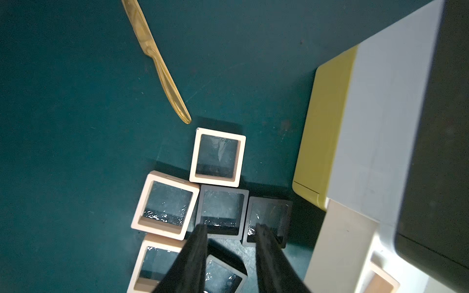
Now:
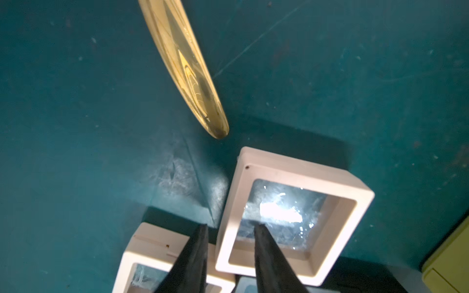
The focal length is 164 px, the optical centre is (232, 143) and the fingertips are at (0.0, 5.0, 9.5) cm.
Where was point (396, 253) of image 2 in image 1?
[278, 178]
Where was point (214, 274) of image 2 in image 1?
[188, 184]
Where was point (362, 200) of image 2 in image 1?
[242, 140]
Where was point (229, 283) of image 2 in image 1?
[196, 188]
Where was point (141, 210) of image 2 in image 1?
[153, 163]
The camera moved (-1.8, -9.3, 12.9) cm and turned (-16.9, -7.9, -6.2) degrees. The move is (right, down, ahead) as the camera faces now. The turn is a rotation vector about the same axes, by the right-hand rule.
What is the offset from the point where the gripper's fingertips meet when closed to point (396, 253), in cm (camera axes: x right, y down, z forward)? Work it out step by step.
Same point in image 1: (278, 178)
Lens distortion: small
Without the rotation = (278, 178) rotated by (16.9, 7.9, 6.2) degrees = (301, 136)
Parallax in y = 136 - 253 = -117 px
Pixels from centre = 136 - 143 = -7 px
Depth = (focal length * move down - pixels from centre * move ahead) / parallax = (164 * (-9.3) - (-7) * 12.9) / (-117) = (-1525.2 - (-90.3)) / (-117) = -1434.9 / (-117) = 12.3 cm
Right of the camera: about 12.4 cm
Down from the camera: about 7.8 cm
From the fingertips = (right, down, depth) - fingertips = (12.4, 7.8, 12.3) - (0.0, 5.0, 9.5) = (12.4, 2.8, 2.8) cm
Between the fingers? no
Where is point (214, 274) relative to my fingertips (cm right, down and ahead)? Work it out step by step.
Same point in image 1: (188, 184)
Lens distortion: small
Without the rotation = (188, 184) rotated by (16.9, 7.9, 6.2) degrees = (211, 131)
Parallax in y = 131 - 274 = -143 px
Pixels from centre = 131 - 143 = -12 px
Depth = (focal length * move down - pixels from centre * move ahead) / parallax = (164 * (-9.3) - (-12) * 12.9) / (-143) = (-1525.2 - (-154.8)) / (-143) = -1370.4 / (-143) = 9.6 cm
Right of the camera: about -1.1 cm
Down from the camera: about 7.3 cm
From the fingertips = (right, down, depth) - fingertips = (-1.1, 7.3, 9.6) - (0.0, 5.0, 9.5) = (-1.1, 2.3, 0.1) cm
Between the fingers? no
